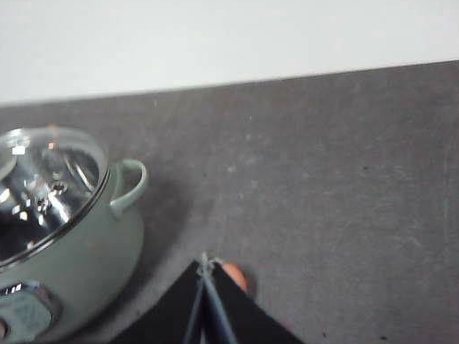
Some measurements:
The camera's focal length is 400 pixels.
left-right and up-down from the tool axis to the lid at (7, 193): left by 243 mm and down by 106 mm
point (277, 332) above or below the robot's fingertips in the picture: below
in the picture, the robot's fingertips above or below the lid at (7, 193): below
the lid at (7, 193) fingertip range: 431 mm
